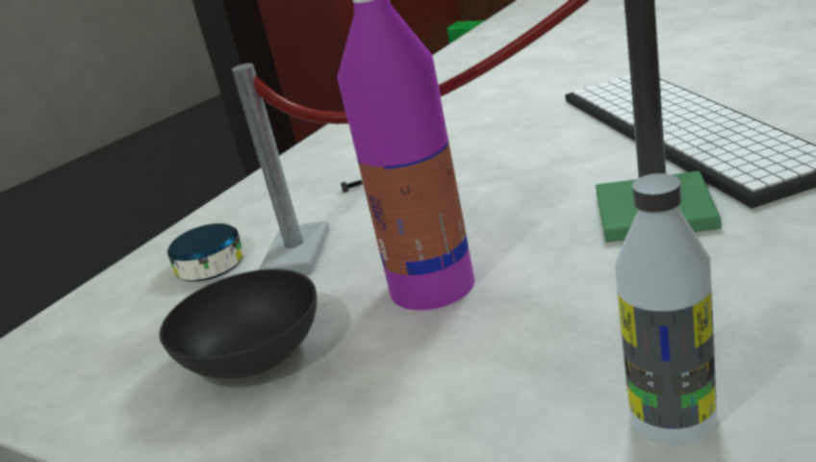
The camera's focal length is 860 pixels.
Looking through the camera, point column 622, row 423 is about 0.640 m away.
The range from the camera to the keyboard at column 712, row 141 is 1.004 m.
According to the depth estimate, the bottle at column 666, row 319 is 0.562 m from the camera.
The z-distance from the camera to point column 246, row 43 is 2.189 m.
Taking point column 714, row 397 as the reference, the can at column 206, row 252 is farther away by 0.360 m.
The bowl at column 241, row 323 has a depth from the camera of 0.861 m.
